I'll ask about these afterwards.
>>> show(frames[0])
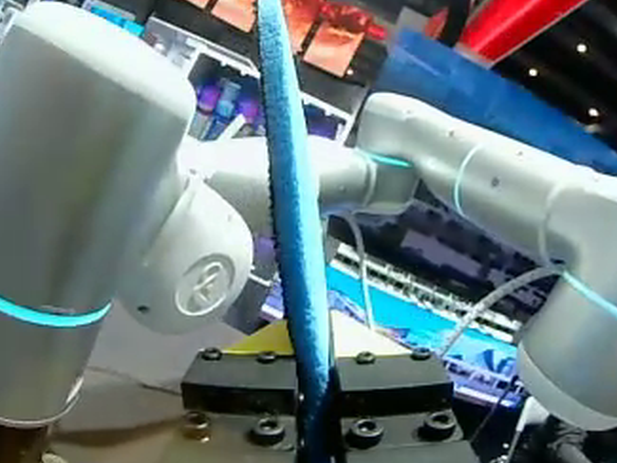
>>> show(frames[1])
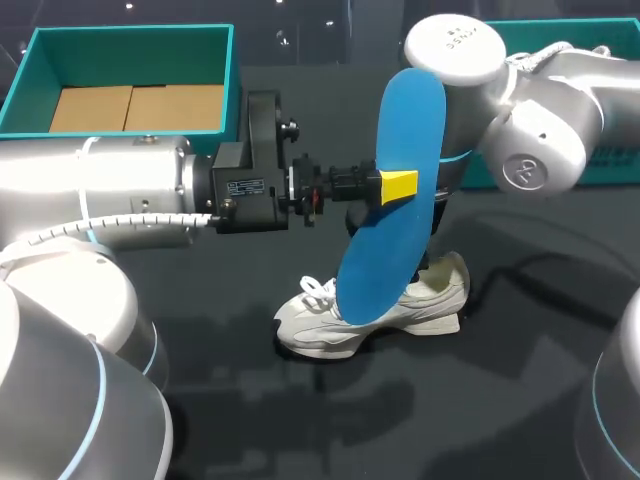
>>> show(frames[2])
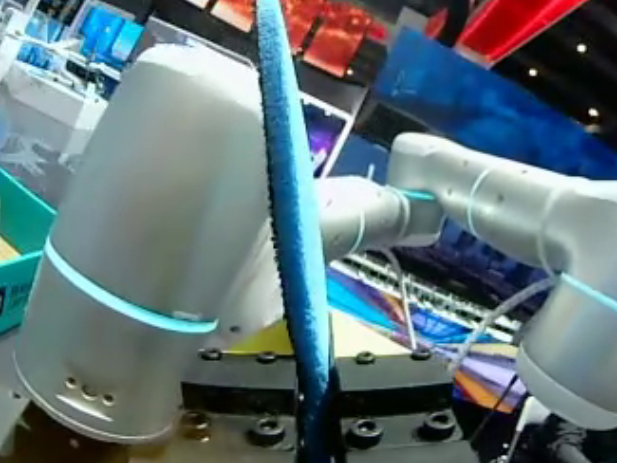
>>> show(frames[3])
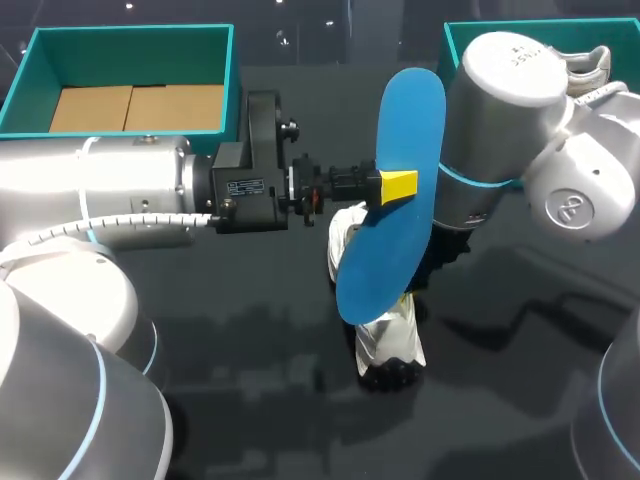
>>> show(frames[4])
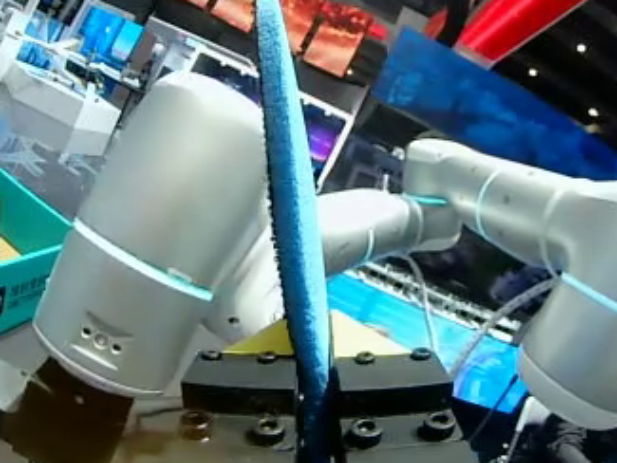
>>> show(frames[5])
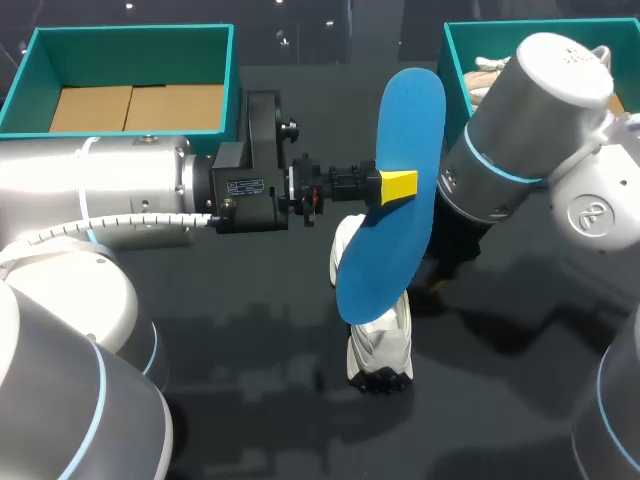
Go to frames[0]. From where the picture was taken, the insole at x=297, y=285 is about 0.3ft away.
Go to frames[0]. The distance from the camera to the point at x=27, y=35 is 0.3ft.
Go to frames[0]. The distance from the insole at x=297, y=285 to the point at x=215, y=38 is 22.2ft.
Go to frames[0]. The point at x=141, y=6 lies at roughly 18.7ft from the camera.
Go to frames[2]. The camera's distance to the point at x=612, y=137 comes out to 16.8ft.
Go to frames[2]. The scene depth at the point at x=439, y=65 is 6.9ft.
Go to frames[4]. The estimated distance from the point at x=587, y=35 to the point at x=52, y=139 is 22.8ft.
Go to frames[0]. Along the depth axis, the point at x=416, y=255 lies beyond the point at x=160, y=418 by 5.9ft.
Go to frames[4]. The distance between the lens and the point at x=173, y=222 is 0.7ft.
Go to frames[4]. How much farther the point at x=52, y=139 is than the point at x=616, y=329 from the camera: 12.2ft.
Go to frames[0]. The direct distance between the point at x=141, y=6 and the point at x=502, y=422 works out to 24.4ft.
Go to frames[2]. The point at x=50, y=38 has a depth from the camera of 14.1ft.
